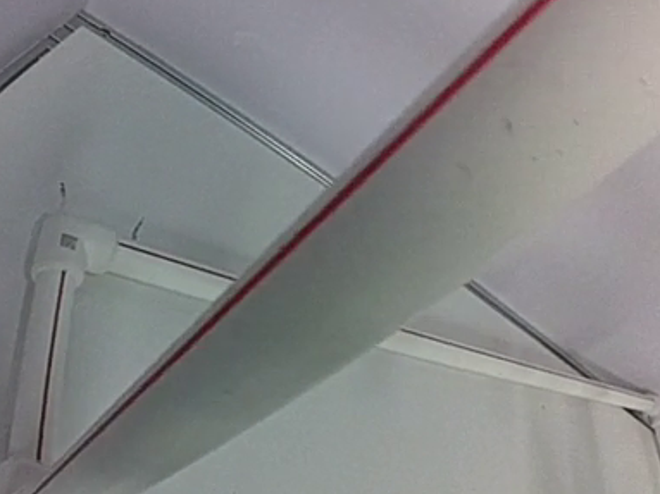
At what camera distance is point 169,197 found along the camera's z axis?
1.498 feet

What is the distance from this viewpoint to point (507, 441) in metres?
0.554

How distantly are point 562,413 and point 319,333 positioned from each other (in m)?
0.650

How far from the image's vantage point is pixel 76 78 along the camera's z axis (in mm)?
464

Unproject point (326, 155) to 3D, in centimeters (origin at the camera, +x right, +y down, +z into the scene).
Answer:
(-0.3, -10.0, 64.0)

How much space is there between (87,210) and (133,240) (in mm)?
41

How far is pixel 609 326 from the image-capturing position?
2.463 feet

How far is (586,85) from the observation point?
0.226ft

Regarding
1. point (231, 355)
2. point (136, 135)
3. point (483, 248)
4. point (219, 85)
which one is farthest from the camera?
point (219, 85)

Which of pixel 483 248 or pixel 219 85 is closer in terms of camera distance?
pixel 483 248

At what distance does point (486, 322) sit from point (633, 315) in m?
0.257

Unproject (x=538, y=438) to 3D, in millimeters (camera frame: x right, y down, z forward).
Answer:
(232, 207, 596)

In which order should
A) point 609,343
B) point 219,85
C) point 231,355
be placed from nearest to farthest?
point 231,355, point 219,85, point 609,343

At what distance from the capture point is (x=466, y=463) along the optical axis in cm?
49.7

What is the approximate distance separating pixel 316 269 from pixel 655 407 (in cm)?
92.0

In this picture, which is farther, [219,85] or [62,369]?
[219,85]

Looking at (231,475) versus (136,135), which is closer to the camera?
(231,475)

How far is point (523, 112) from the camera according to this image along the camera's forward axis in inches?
2.86

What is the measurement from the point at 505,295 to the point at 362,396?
0.346m

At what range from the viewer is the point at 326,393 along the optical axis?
445 millimetres

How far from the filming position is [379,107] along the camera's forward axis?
0.594 meters

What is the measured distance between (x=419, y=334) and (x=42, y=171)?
0.356 metres

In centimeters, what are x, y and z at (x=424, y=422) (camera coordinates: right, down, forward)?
(8.5, 15.3, 49.5)
